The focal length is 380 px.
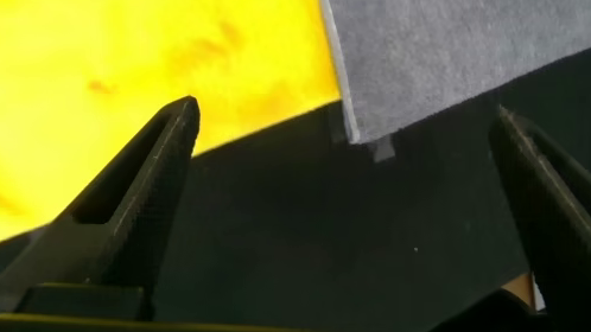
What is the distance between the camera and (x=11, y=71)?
8.08 inches

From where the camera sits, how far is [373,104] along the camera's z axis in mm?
265

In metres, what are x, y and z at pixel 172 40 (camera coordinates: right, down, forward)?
(-0.073, -0.074, 0.226)

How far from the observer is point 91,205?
0.269 feet

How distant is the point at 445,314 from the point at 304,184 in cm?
17.9

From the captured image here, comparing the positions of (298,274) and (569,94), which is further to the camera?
(569,94)

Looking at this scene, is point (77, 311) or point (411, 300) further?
point (411, 300)

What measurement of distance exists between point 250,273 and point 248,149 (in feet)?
0.291

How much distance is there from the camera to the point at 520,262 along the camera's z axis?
13.58 inches

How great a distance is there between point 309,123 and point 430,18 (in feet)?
0.363

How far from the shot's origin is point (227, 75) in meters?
0.238

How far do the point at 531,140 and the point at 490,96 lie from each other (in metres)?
0.228

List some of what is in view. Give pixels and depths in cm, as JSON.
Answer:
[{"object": "yellow towel", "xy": [108, 61], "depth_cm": 21.8}]

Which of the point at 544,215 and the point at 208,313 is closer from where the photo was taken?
the point at 544,215

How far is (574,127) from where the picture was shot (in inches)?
13.02

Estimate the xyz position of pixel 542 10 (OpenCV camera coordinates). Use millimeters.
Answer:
(192, -121, 287)

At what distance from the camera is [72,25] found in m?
0.209

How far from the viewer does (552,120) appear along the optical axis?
1.058 ft
